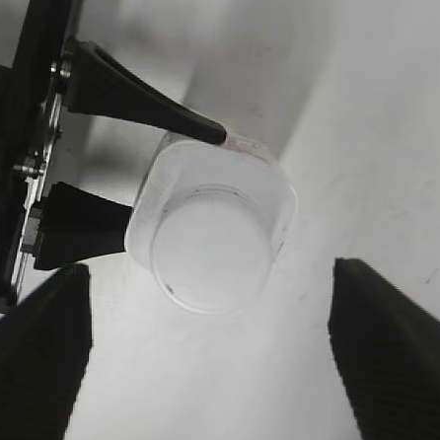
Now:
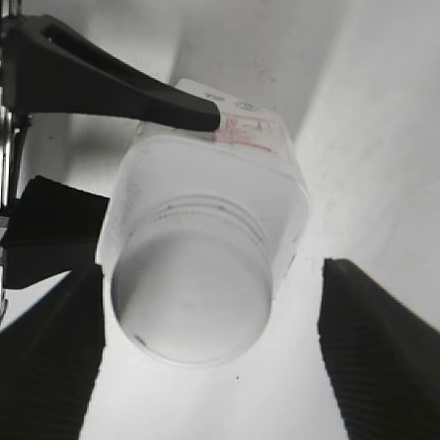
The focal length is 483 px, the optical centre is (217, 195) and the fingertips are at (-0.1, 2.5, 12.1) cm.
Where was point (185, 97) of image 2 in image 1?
[200, 117]
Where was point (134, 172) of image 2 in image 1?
[167, 165]
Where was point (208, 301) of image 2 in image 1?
[226, 259]
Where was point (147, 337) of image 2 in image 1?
[175, 286]
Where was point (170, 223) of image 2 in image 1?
[199, 200]
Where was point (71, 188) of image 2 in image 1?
[88, 194]
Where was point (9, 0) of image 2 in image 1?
[70, 28]
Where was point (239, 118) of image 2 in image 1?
[237, 139]
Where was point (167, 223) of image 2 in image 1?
[196, 200]
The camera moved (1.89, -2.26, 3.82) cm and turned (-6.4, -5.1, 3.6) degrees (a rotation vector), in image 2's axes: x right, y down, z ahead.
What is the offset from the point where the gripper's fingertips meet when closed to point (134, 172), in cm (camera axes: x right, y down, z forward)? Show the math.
Same point in image 1: (167, 165)
Lens distortion: small
Without the rotation = (167, 165) rotated by (6.4, 5.1, -3.6) degrees = (206, 112)
Shift in x = 206 - 134 = 72 px
Pixels from centre = 206 - 217 = -11 px
Depth = (focal length * move right - pixels from centre * move ahead) / shift = (483 * 1.89 - (-11) * 3.82) / 72 = (912.87 - (-42.02)) / 72 = 954.89 / 72 = 13.3 cm
Right of the camera = (x - centre x) * depth / focal length = (134 - 217) * 13.3 / 483 = -2.3 cm
Down from the camera = (y - centre y) * depth / focal length = (172 - 195) * 13.3 / 483 = -0.6 cm
Offset = (right, down, depth) - fingertips = (-2.3, -0.6, 13.3) - (-0.1, 2.5, 12.1) = (-2.2, -3.1, 1.2) cm
Is that point where the fingertips would close? no
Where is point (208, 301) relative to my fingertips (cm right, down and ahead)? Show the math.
Same point in image 1: (226, 259)
Lens distortion: small
Without the rotation = (226, 259) rotated by (6.4, 5.1, -3.6) degrees = (271, 203)
Shift in y = 203 - 301 = -98 px
Pixels from centre = 203 - 195 = 8 px
Depth = (focal length * move down - pixels from centre * move ahead) / shift = (483 * (-2.26) - 8 * 3.82) / (-98) = (-1091.58 - 30.56) / (-98) = -1122.14 / (-98) = 11.5 cm
Right of the camera = (x - centre x) * depth / focal length = (208 - 217) * 11.5 / 483 = -0.2 cm
Down from the camera = (y - centre y) * depth / focal length = (301 - 195) * 11.5 / 483 = 2.5 cm
Offset = (right, down, depth) - fingertips = (-0.2, 2.5, 11.5) - (-0.1, 2.5, 12.1) = (-0.1, 0.0, -0.6) cm
Is that point where the fingertips would close? yes
